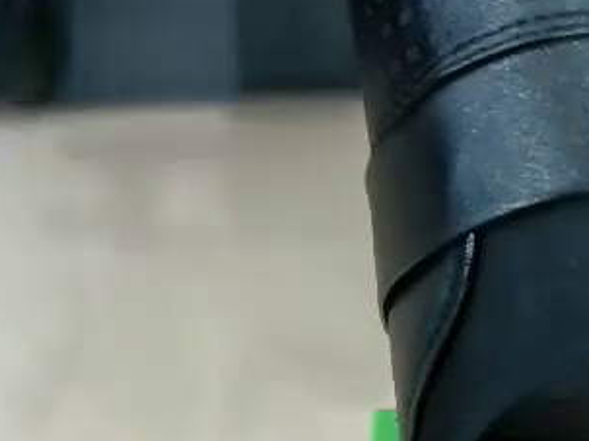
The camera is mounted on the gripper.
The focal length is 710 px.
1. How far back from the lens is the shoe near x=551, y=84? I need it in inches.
That's 3.3 inches.
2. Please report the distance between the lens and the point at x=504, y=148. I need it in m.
Approximately 0.084 meters.
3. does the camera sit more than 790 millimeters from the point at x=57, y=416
no
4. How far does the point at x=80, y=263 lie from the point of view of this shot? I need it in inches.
I'd say 13.7 inches.
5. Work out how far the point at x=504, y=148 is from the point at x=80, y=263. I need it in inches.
Straight line: 11.7 inches.
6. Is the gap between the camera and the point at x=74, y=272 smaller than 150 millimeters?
no
